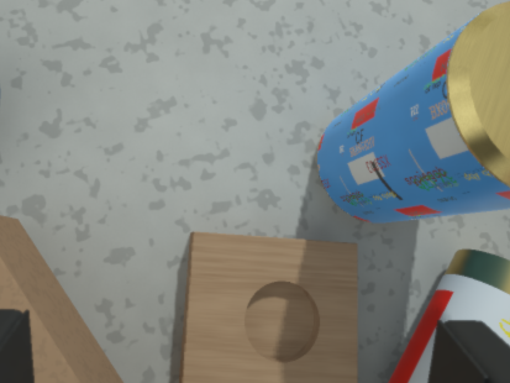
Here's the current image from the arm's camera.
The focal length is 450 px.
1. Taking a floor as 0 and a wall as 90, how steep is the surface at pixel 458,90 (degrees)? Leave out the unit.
45
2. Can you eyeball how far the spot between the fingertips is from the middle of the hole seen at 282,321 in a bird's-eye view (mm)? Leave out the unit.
46
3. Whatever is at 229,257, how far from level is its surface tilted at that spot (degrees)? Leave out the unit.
0
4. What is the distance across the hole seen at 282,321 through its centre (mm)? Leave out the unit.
36
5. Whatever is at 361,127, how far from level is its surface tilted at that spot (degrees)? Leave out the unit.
90
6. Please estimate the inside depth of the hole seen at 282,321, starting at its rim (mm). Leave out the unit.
8
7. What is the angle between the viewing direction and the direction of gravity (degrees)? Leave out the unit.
14
